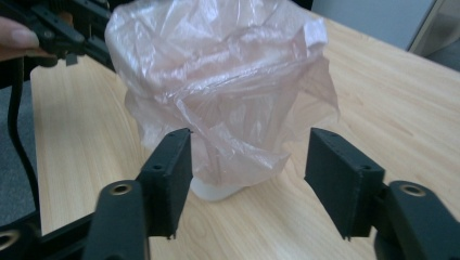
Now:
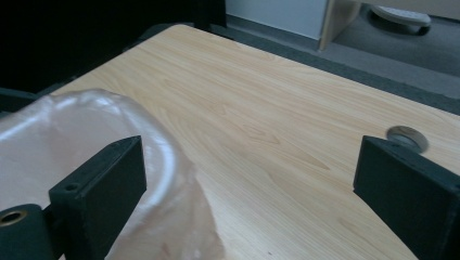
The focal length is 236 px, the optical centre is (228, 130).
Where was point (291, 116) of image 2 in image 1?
[378, 87]
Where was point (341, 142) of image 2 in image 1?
[429, 117]
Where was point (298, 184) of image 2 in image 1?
[377, 139]
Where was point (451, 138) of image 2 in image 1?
out of view
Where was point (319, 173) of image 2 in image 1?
[401, 136]
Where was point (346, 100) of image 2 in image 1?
[443, 85]
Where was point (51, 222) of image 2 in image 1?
on the gripper
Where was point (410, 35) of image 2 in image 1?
out of view
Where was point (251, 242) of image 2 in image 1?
hidden
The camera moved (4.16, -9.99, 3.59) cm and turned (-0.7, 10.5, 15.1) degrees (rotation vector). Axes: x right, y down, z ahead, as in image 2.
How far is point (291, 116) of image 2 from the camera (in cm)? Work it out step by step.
In image 1: (378, 87)
Lens distortion: small
Without the rotation = (378, 87) rotated by (0.7, -10.5, -15.1) degrees = (309, 59)
Shift in y = 59 − 116 = -57 px
Pixels from centre = 59 − 130 = -71 px
Depth = (focal length × move down − pixels from centre × move ahead) / shift = (236 × (-9.99) − (-71) × 3.59) / (-57) = (-2357.64 − (-254.89)) / (-57) = -2102.75 / (-57) = 36.9 cm
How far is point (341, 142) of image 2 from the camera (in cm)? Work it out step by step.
In image 1: (429, 117)
Lens distortion: small
Without the rotation = (429, 117) rotated by (0.7, -10.5, -15.1) degrees = (355, 75)
Shift in y = 75 − 142 = -67 px
Pixels from centre = 75 − 130 = -55 px
Depth = (focal length × move down − pixels from centre × move ahead) / shift = (236 × (-9.99) − (-55) × 3.59) / (-67) = (-2357.64 − (-197.45)) / (-67) = -2160.19 / (-67) = 32.2 cm
